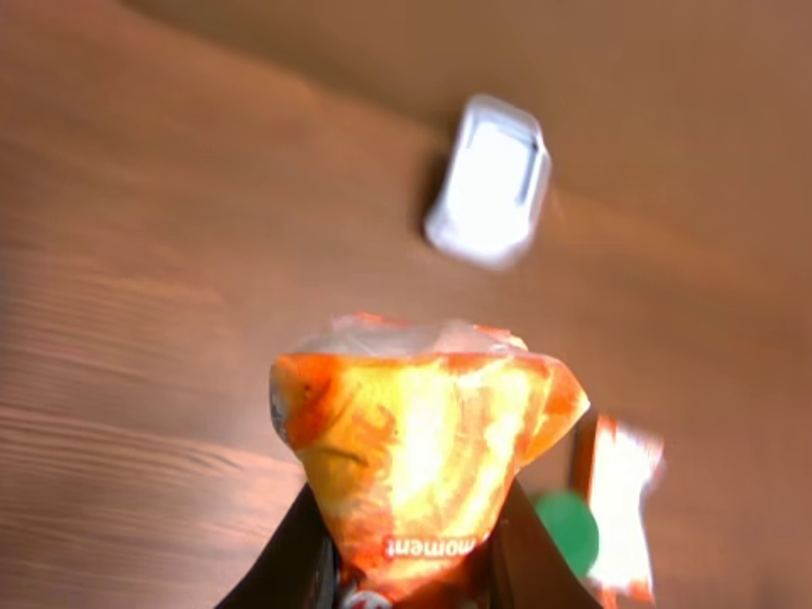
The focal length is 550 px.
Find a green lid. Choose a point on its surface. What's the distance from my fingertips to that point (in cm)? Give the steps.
Where the fingertips would meet: pixel (403, 501), depth ≈ 9.5 cm
Green lid: pixel (562, 510), depth ≈ 42.9 cm
Forward = object depth − fingertip depth = 42.9 − 9.5 = 33.4 cm
Right of the fingertips ≈ 12.1 cm
Down from the fingertips ≈ 12.6 cm
Total distance = √(forward² + right² + down²) = √(33.4² + 12.1² + 12.6²) = 37.7 cm
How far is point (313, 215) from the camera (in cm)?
52.2
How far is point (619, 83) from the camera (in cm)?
52.8
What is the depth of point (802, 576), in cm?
61.3
